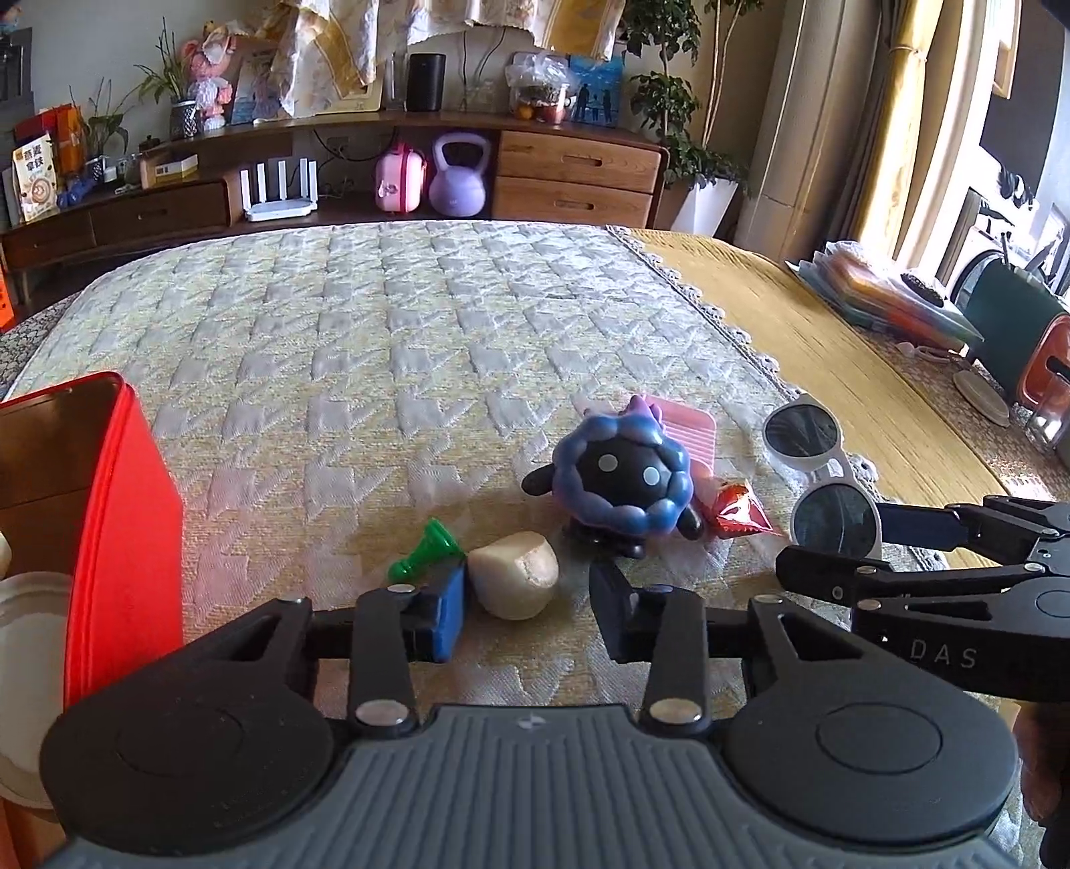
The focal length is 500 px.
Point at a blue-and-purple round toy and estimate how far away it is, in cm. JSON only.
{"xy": [618, 474], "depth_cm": 15.8}
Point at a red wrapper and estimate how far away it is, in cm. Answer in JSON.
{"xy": [729, 505], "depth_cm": 17.7}
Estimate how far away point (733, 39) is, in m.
1.154
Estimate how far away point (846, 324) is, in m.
0.405
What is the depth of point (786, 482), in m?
0.225
